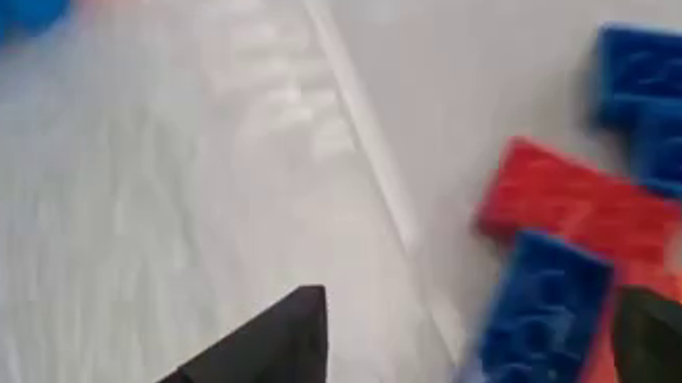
Let me know whether pixel (586, 293) is farther from the camera than 100 mm.
yes
From this vantage point, how far off is pixel (66, 21)? Tell me briefly.
Along the camera's viewing axis, pixel (66, 21) is 278 mm out.
Straight-line distance, pixel (66, 21) to pixel (260, 118)? Tell me briefly.
Straight-line distance, pixel (66, 21) to pixel (260, 118): 90 mm.
If I drew a straight line from pixel (555, 58) to pixel (586, 293), how long would it be? Tell me briefly.
Straight-line distance, pixel (555, 58) to pixel (586, 293): 107 mm.
What's the distance to pixel (555, 58) from the camera position? Tell me briefly.
By my estimate, pixel (555, 58) is 267 mm from the camera.
